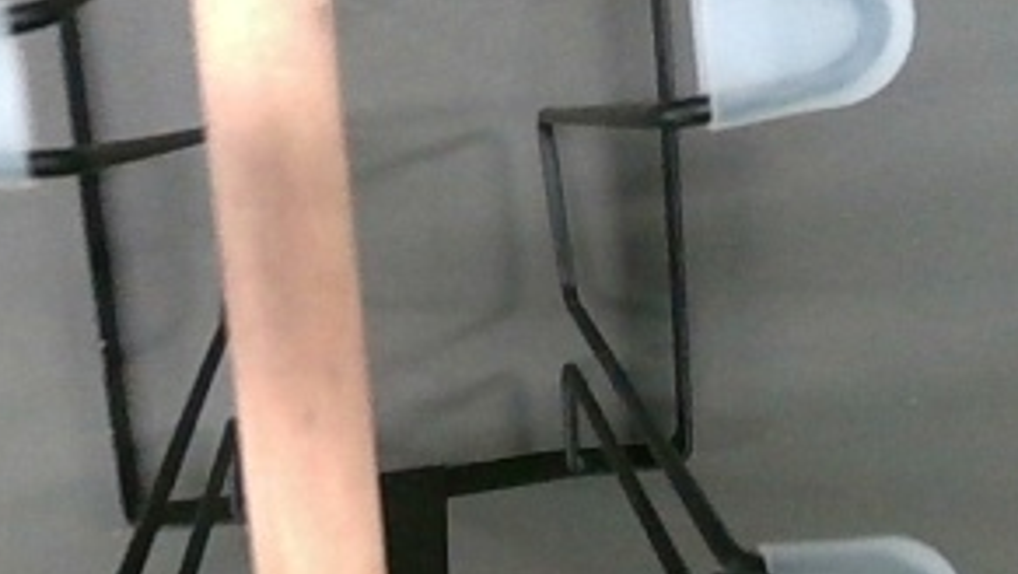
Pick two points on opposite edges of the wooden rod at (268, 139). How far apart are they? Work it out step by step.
True size ≈ 1.3 cm
Opposite edges: (208, 145), (344, 132)
Size in the image = √((344 - 208)² + (145 - 132)²) = 137 px
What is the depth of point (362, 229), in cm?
31.0
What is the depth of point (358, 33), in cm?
30.3
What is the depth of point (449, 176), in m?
0.308
